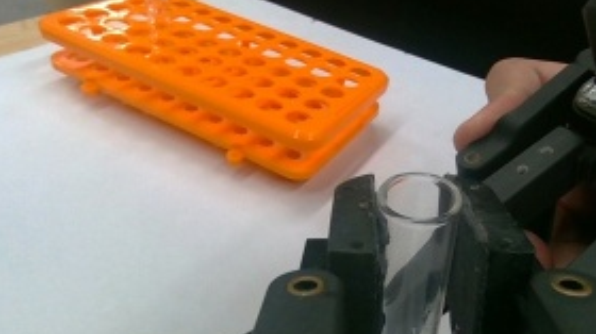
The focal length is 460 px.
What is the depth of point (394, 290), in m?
0.09
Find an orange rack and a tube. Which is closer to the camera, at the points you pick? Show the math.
Orange rack: pixel (269, 96), depth ~ 30.9 cm
Tube: pixel (420, 198), depth ~ 10.5 cm
Comparison: 10.5 < 30.9
Closer to the camera: tube
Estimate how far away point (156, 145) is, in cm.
32.9
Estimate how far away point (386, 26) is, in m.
1.14
